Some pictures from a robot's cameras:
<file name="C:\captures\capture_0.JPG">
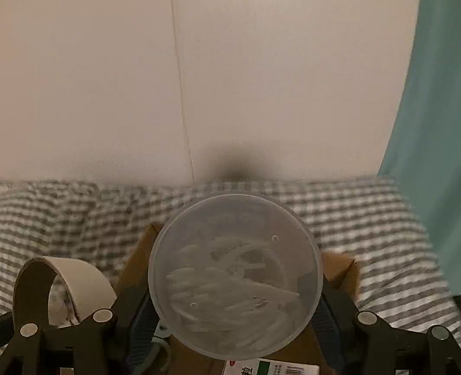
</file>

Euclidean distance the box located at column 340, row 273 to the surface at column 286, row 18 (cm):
29.6
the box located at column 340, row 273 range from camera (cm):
23.4
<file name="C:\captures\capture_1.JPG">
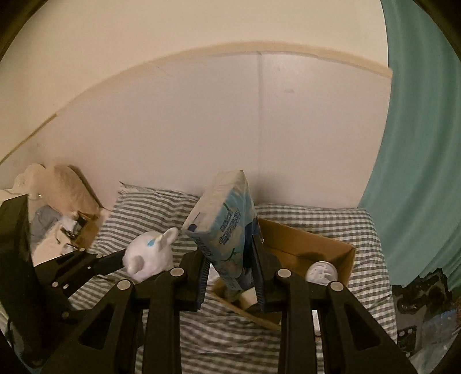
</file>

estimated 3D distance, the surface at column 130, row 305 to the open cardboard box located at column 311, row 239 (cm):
34.2
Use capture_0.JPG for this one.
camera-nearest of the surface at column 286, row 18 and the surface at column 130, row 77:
surface at column 286, row 18
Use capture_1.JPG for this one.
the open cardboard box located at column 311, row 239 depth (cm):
32.5
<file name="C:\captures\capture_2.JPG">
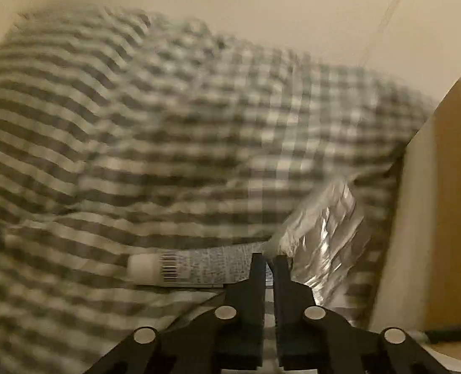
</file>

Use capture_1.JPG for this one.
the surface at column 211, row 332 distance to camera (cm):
26.1
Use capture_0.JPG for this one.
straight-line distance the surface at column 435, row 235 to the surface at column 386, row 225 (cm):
49.7
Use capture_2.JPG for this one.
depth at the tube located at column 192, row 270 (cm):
15.0
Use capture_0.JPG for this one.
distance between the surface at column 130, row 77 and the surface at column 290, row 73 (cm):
21.9
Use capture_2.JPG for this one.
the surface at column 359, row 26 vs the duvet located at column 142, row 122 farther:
surface at column 359, row 26
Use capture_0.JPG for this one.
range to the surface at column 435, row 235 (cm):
63.8
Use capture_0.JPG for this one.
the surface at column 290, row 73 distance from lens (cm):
32.9
